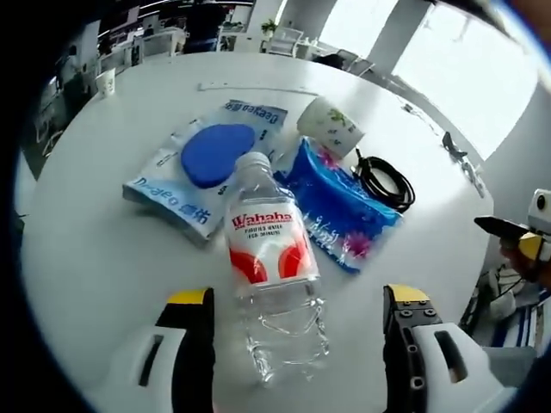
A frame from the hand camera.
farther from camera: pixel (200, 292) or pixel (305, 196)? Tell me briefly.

It's pixel (305, 196).

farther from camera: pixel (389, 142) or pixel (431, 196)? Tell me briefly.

It's pixel (389, 142).

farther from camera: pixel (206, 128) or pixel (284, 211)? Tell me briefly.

It's pixel (206, 128).

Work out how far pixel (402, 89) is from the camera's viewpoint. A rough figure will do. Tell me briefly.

1629 millimeters from the camera.

